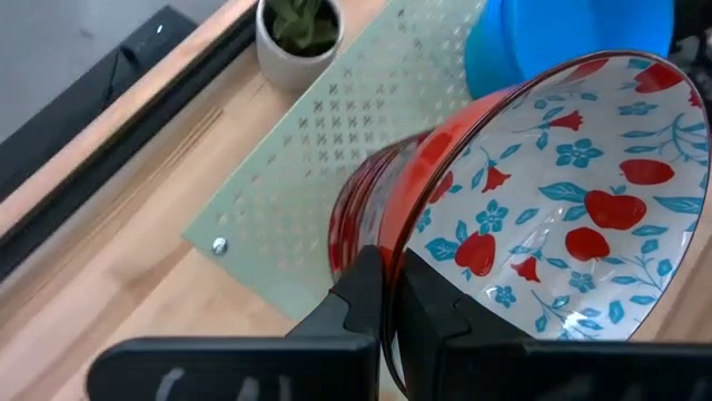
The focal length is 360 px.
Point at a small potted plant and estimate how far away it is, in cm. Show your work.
Location: (300, 23)
Edge pixels: (257, 45), (338, 45)
Size in pixels = 338 - 257 = 81 px
True size: about 7.1 cm
Distance = focal length * true size / size in pixels = 360 * 7.1 / 81 = 31.6 cm
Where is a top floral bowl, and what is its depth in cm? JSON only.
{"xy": [557, 238], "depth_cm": 15.9}
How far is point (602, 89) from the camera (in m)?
0.126
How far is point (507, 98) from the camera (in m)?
0.092
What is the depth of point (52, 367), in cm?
30.8
